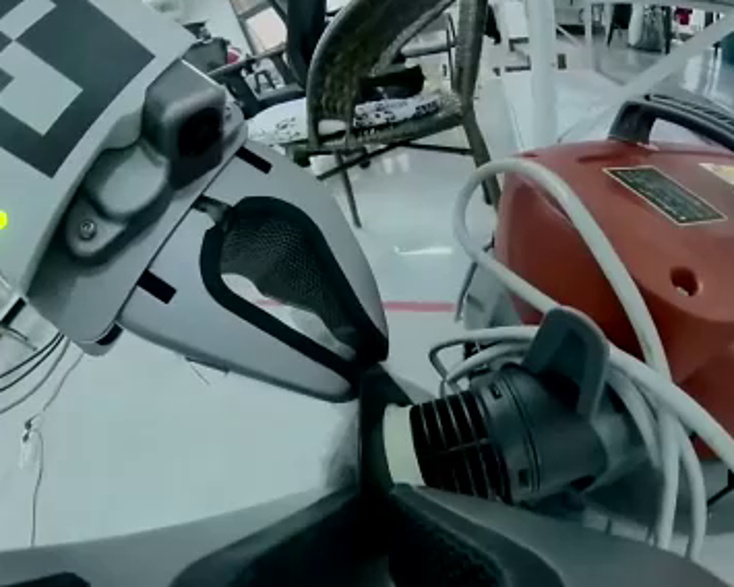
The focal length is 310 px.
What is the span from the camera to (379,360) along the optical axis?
0.147 m

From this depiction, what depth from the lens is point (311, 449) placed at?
524mm

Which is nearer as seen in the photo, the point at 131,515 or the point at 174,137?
the point at 174,137

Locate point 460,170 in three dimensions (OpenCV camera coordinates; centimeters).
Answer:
(34.7, -47.5, 114.0)

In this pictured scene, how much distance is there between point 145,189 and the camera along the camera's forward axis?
97mm

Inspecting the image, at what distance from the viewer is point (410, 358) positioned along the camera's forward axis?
598mm

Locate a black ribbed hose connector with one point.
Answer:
(524, 433)

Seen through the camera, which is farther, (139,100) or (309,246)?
(309,246)

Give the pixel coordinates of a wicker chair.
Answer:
(391, 25)

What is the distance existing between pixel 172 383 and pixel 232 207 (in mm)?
865

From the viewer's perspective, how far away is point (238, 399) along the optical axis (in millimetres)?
663

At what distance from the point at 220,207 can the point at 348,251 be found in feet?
0.192

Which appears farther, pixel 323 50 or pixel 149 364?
pixel 149 364

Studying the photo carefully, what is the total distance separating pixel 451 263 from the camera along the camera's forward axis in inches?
30.21

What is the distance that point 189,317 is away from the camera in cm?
10.6

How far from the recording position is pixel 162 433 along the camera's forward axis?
665 mm

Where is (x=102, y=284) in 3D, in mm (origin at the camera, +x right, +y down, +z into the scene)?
(-91, -6, 92)

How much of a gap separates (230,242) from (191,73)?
2.84 inches

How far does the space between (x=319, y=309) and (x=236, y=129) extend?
0.296ft
